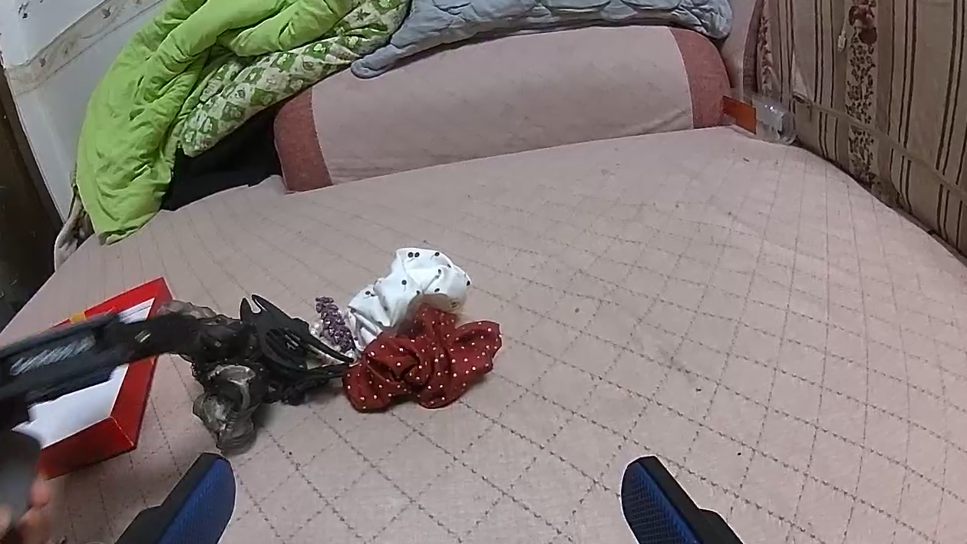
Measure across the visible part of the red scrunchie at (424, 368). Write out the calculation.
Actual span ≈ 9.5 cm
Opposite edges: (359, 411), (481, 320)
Apparent span = √((481 - 359)² + (411 - 320)²) = 152 px
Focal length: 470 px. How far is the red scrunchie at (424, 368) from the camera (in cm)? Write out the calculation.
Depth = focal length · actual span / apparent span = 470 · 9.5 / 152 = 29.4 cm
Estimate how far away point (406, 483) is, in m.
0.24
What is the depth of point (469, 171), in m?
0.65
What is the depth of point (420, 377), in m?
0.27
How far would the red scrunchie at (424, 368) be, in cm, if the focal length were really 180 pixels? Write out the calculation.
Depth = focal length · actual span / apparent span = 180 · 9.5 / 152 = 11.2 cm
